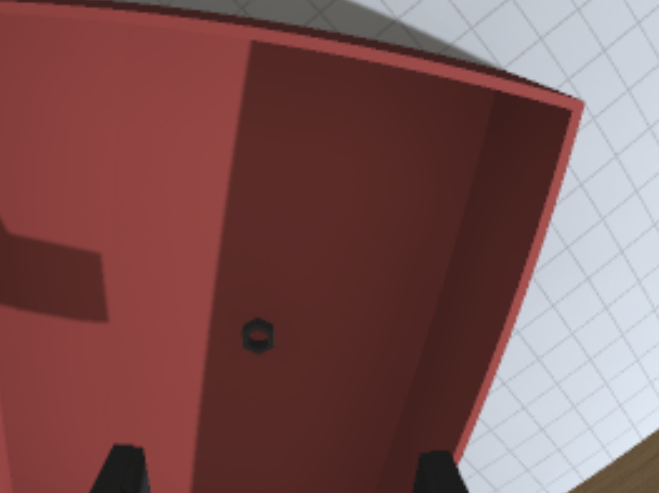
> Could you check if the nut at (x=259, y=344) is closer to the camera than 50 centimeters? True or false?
True.
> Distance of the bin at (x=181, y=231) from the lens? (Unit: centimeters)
18 centimeters, roughly.
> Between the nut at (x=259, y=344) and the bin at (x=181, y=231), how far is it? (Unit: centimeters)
roughly 4 centimeters
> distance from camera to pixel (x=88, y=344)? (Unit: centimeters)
19 centimeters from the camera.
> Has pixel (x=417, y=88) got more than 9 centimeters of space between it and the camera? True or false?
True.
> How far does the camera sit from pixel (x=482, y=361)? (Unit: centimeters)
Depth: 15 centimeters.
